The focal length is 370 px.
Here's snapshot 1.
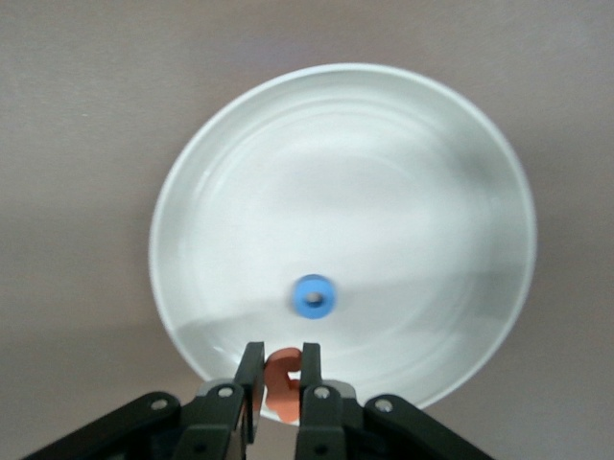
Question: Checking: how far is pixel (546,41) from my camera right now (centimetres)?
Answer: 19.3 cm

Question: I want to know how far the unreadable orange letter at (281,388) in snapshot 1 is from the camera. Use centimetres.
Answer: 14.7 cm

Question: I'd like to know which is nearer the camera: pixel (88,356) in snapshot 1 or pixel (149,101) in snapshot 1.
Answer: Pixel (149,101) in snapshot 1

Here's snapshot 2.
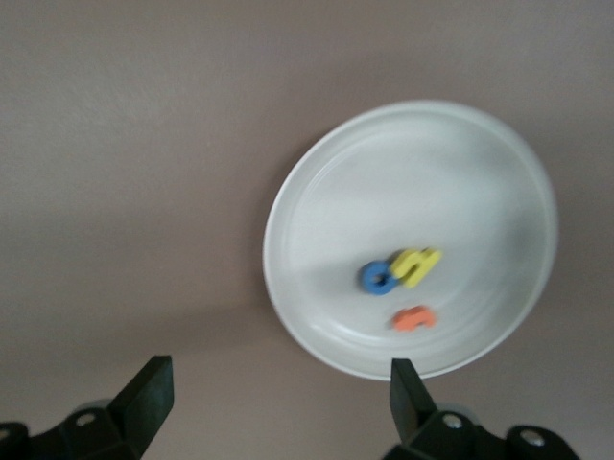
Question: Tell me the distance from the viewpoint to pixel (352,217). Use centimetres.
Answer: 26.5 cm

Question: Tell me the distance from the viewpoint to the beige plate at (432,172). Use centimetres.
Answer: 25.9 cm

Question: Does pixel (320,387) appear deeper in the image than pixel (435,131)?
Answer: Yes

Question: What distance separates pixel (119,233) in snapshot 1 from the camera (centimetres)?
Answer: 20.6 cm

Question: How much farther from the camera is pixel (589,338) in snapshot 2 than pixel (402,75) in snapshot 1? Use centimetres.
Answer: 13.3 cm

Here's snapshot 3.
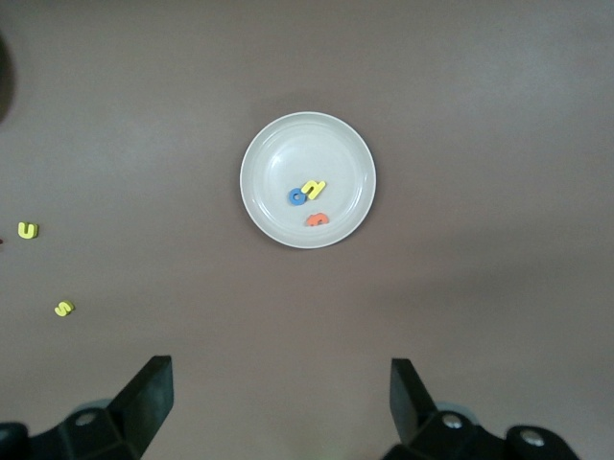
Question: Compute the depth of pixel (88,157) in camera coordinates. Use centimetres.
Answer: 56.2 cm

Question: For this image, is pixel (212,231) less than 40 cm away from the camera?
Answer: No

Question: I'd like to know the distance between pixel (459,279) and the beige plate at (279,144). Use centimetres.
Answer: 35.5 cm

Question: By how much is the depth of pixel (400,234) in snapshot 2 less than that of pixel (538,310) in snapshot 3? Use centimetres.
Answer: 32.8 cm

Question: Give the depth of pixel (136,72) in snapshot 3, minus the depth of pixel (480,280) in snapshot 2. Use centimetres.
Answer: 26.2 cm

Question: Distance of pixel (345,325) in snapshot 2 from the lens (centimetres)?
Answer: 28.5 cm

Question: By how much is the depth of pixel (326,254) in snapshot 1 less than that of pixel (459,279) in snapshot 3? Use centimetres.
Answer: 37.9 cm

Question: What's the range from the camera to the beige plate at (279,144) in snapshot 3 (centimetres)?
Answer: 55.1 cm

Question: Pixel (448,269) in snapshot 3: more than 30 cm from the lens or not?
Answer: Yes

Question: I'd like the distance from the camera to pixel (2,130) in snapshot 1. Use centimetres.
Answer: 18.9 cm

